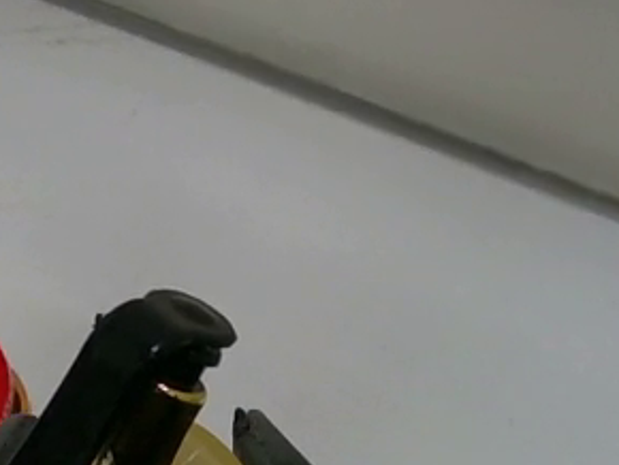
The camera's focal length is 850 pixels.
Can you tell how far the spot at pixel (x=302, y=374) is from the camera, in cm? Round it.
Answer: Approximately 43 cm.
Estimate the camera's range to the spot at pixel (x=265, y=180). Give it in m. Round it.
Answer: The camera is 0.51 m from the spot at pixel (x=265, y=180).
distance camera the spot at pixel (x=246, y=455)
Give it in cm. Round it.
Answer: I'd say 12 cm.
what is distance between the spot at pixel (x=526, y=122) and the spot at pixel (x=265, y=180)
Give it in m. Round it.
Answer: Around 0.15 m.
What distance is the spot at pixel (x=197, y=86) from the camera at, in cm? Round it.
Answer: 56 cm or so.
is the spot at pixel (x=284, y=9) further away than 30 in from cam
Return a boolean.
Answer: false
